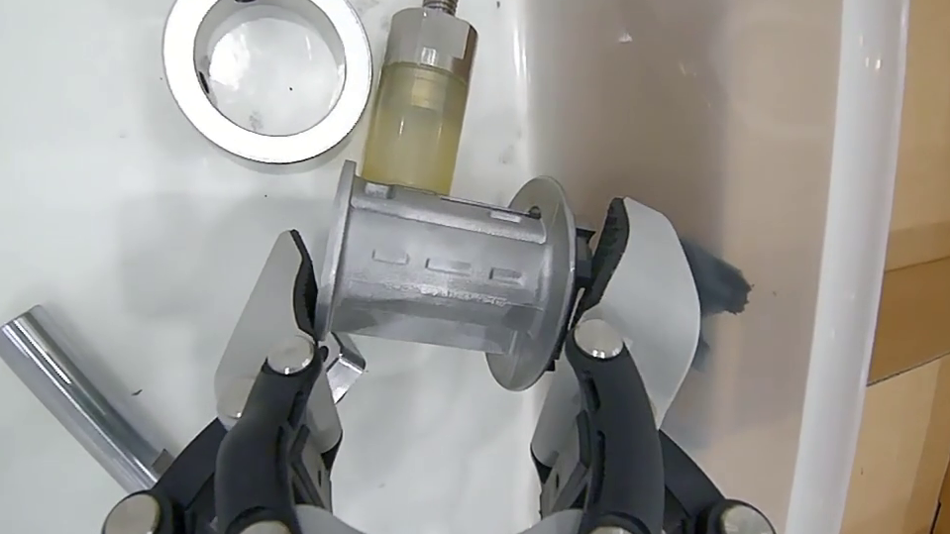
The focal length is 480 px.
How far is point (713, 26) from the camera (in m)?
0.093
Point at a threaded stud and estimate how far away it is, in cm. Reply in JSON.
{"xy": [416, 112], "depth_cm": 12.1}
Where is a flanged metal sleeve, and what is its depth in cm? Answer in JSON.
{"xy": [448, 310], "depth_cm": 10.7}
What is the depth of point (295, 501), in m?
0.072
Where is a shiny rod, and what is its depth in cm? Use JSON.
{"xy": [65, 383], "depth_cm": 11.9}
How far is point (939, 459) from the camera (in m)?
0.294
